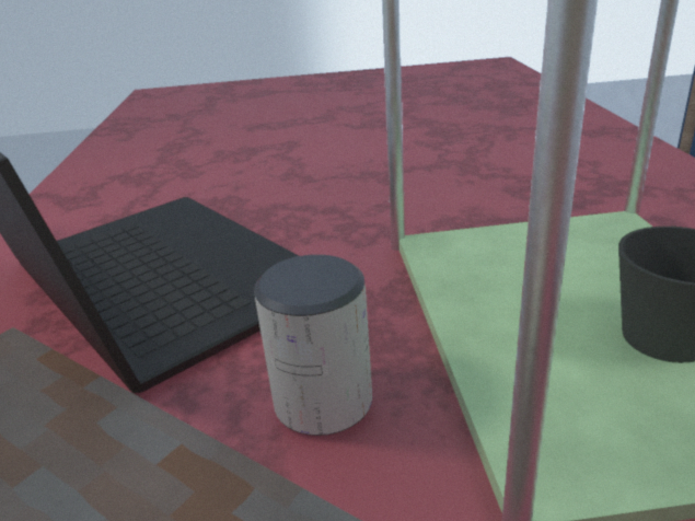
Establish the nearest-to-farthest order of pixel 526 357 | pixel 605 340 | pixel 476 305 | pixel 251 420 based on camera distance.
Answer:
pixel 526 357, pixel 251 420, pixel 605 340, pixel 476 305

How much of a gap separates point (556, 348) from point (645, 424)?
89 mm

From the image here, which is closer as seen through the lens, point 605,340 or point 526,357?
point 526,357

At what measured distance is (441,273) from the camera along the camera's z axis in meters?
0.57

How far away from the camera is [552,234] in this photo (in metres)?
0.23

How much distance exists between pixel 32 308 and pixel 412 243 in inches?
15.51

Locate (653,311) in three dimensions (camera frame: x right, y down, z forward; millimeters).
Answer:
(218, 36, 420)

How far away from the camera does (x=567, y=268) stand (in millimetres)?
564

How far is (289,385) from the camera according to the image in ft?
1.30

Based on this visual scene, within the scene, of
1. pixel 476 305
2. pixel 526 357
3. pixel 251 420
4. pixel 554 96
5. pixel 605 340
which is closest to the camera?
pixel 554 96

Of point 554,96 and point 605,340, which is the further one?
point 605,340

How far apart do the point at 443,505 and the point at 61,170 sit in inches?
33.73

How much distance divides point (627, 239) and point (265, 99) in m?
0.99

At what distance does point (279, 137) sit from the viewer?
104.2cm

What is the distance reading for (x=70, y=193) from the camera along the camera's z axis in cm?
87.2

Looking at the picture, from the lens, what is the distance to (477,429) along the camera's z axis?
0.39 m

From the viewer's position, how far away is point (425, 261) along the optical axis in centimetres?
59.6

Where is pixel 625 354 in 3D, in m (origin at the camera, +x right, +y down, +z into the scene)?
(0.212, 0.071, 0.450)

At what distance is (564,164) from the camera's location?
0.709 ft

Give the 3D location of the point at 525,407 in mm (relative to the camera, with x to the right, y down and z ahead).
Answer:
(83, 69, 275)

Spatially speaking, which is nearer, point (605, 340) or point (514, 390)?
point (514, 390)

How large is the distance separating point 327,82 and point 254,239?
2.718 feet

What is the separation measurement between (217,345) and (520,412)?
295 mm
